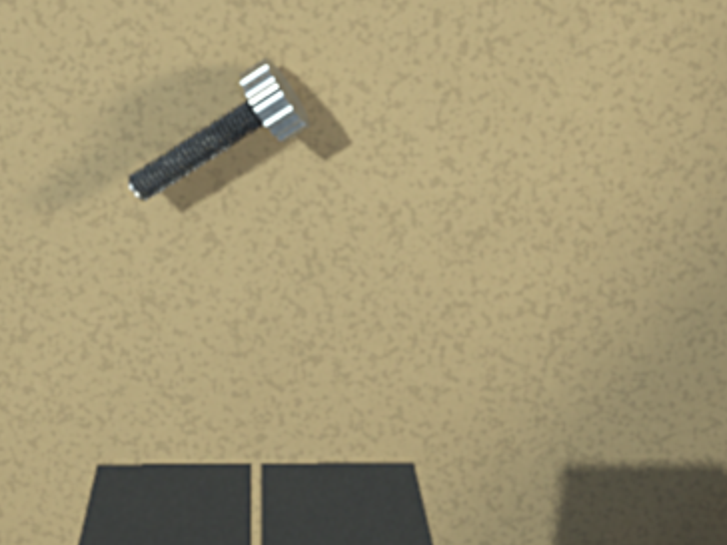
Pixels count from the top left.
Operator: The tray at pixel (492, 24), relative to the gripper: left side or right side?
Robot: right
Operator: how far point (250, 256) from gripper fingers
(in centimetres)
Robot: roughly 7.9 centimetres
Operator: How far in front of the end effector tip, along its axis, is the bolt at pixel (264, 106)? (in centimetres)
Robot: roughly 6.7 centimetres
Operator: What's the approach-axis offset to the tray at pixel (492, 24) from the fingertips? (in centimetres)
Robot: roughly 7.8 centimetres
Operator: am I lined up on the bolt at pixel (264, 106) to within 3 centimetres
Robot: yes
